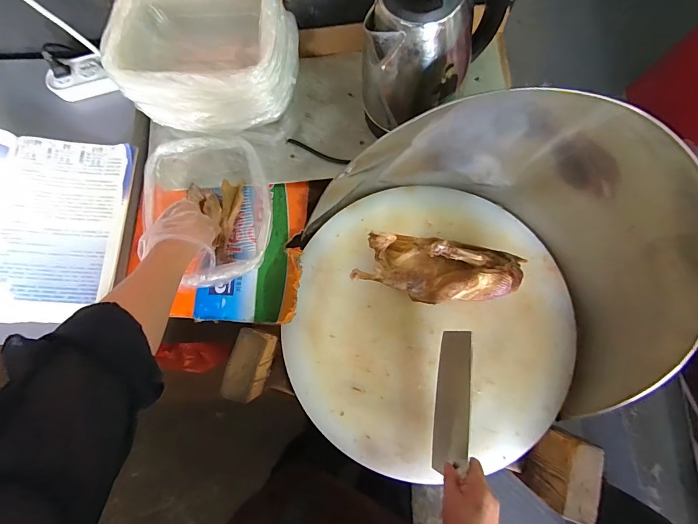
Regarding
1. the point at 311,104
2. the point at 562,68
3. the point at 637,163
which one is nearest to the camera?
the point at 637,163

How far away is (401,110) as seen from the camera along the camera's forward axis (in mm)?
544

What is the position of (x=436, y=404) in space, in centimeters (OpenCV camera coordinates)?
(13.5, 22.3, 58.3)

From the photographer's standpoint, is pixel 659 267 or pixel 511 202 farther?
pixel 511 202

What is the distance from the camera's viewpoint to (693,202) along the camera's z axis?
39.5 cm

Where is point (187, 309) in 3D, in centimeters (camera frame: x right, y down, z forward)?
(-25.8, 7.6, 58.8)

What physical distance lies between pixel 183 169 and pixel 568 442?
0.727 metres

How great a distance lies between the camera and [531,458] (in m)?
0.599

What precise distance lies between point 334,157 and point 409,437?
1.546 feet

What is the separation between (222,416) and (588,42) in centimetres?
235.4

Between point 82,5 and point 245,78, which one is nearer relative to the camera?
point 245,78

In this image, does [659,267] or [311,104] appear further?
[311,104]

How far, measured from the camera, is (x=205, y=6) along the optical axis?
0.541 meters

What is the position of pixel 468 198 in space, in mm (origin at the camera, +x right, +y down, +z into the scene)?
(206, -109, 650)

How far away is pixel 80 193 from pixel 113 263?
139 mm

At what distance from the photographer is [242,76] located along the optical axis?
47.4 cm

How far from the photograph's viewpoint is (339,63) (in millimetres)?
673

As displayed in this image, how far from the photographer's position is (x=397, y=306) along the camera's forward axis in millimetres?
633

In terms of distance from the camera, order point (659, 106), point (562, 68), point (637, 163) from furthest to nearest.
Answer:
point (562, 68) > point (659, 106) > point (637, 163)

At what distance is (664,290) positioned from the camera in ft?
1.526

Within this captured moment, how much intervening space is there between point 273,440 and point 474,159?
1.221 m

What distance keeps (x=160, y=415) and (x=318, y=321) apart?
3.893 ft

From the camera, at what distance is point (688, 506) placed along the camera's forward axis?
4.331ft
